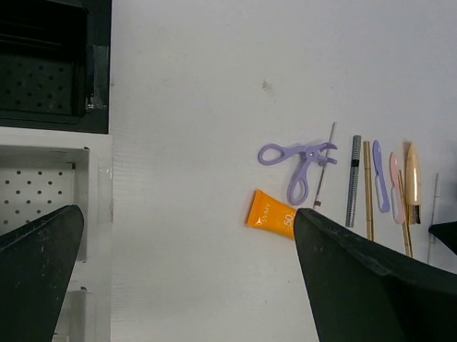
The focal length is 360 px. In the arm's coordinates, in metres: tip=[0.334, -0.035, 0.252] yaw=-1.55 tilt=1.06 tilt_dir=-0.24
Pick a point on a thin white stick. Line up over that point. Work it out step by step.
Thin white stick: pixel (320, 184)
Going straight down, the gripper lands at: (98, 214)
Error right in the image ≈ 0.281 m
Error up in the image ≈ 0.041 m
Image right, in the arm's axes = (cos(yaw), sin(yaw)) = (cos(-1.55), sin(-1.55)) = (0.021, -1.000)
Image up, in the arm's axes = (-sin(yaw), cos(yaw)) = (1.000, 0.021)
Move = error right · image right + error up · image up = 0.281 · (0.021, -1.000) + 0.041 · (1.000, 0.021) = (0.047, -0.280) m
Goal = tip + move = (0.334, -0.035) + (0.047, -0.280) = (0.381, -0.315) m
Distance to move = √(0.047² + (-0.280)²) = 0.284 m
Lined up before the move (within 0.02 m)? 0.284 ≥ 0.02, so no
